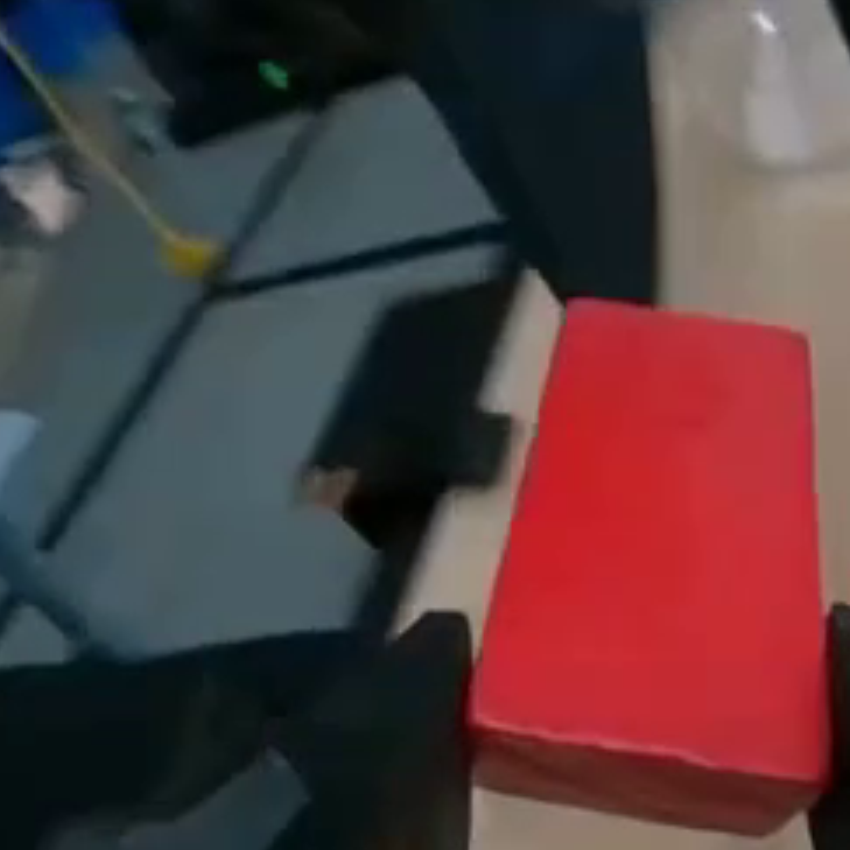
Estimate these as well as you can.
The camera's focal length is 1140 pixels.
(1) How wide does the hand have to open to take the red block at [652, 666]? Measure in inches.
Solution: ~1.1 inches
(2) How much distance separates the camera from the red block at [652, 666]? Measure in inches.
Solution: ~3.8 inches
